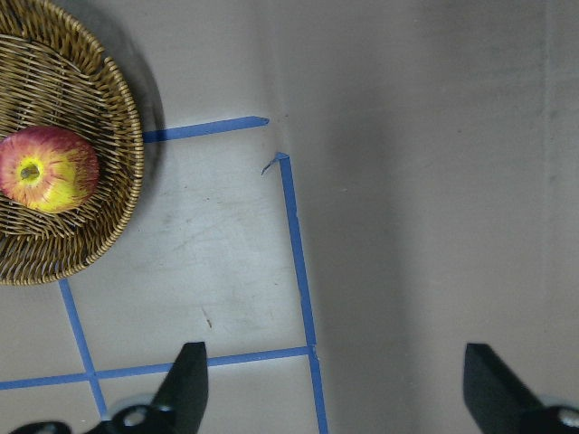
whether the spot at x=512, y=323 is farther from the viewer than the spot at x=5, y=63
Yes.

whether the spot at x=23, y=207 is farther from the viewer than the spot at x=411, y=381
No.

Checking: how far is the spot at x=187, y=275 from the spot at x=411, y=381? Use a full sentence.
Measured point to point, the spot at x=187, y=275 and the spot at x=411, y=381 are 251 millimeters apart.

